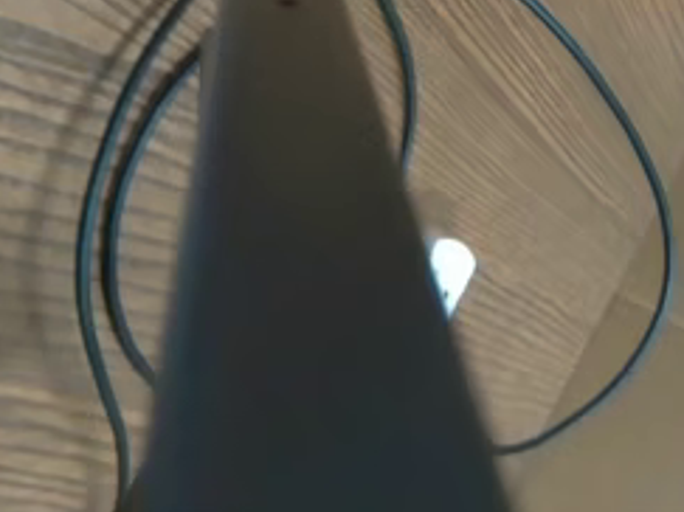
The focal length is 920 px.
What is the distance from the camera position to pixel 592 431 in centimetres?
79.8

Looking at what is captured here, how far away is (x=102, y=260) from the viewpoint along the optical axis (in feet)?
1.049

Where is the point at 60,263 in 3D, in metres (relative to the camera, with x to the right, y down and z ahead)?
(-0.095, 0.002, 0.304)

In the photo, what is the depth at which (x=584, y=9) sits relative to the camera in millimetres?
533

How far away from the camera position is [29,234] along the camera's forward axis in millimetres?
289

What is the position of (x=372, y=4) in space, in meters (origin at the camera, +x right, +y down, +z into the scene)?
(0.012, -0.105, 0.375)

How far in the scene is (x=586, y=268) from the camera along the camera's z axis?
73.1 cm

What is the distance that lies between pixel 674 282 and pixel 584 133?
236mm

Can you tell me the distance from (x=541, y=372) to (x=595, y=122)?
22.5cm

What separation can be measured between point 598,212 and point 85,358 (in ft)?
1.521

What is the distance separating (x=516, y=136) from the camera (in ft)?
1.757

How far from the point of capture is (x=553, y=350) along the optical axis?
74.6 cm

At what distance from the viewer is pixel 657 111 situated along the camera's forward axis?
2.306 ft

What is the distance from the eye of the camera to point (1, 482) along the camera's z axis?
331 millimetres

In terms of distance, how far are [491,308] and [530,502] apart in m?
0.268

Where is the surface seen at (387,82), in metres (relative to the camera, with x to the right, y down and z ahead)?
(0.019, -0.078, 0.408)

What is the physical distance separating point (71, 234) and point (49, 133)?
0.134 feet
